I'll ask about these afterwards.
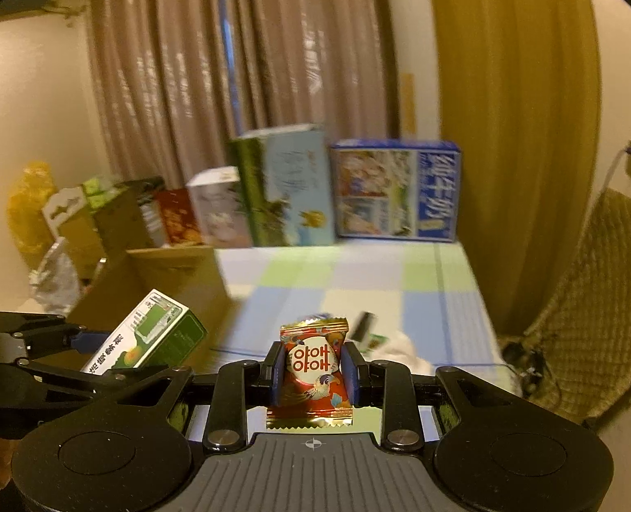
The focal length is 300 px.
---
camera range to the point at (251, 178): 66.1 centimeters
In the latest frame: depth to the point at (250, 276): 65.7 centimeters
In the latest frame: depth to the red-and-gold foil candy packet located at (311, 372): 12.8 centimeters
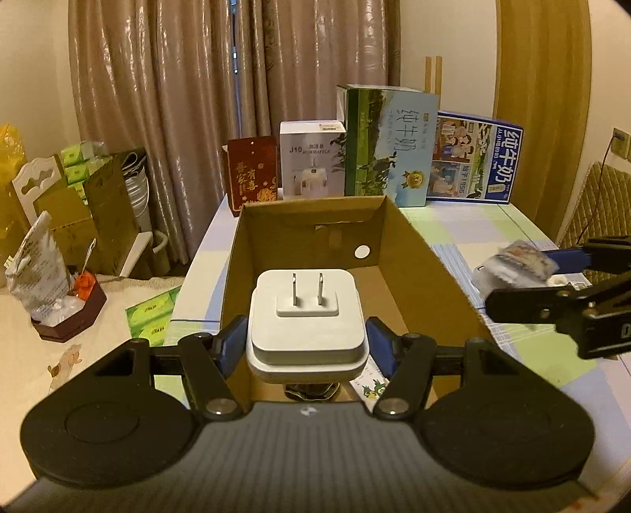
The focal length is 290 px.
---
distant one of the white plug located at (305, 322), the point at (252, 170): The point at (252, 170)
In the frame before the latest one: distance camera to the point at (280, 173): 64.8 centimeters
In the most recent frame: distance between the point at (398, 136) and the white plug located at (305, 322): 55.1 centimeters
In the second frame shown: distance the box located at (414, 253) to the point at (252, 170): 39.6 centimeters
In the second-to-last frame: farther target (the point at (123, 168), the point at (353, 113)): The point at (123, 168)
